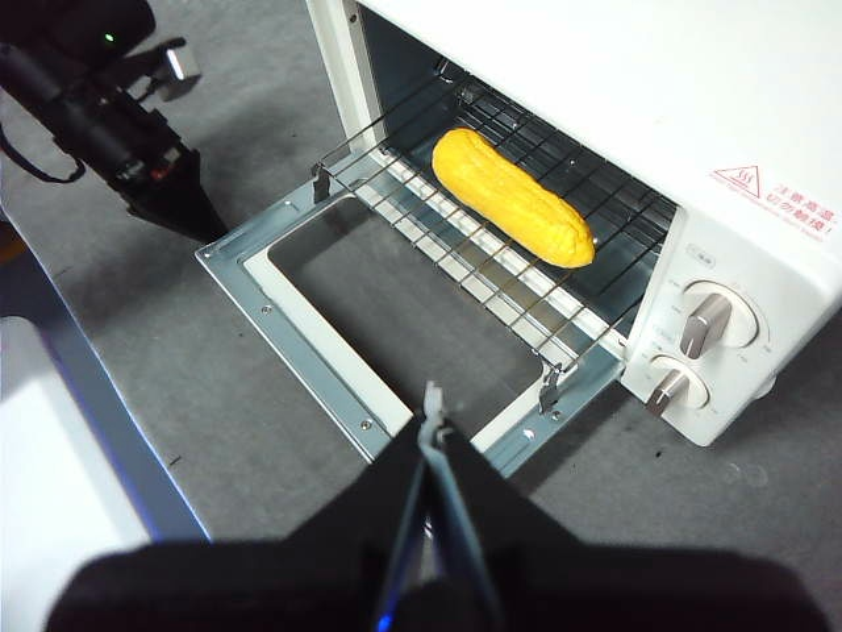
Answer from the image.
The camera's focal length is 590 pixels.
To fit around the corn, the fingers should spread 4 cm.
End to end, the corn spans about 13 cm.
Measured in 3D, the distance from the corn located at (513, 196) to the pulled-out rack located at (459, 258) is 9 cm.
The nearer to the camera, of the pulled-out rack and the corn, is the corn.
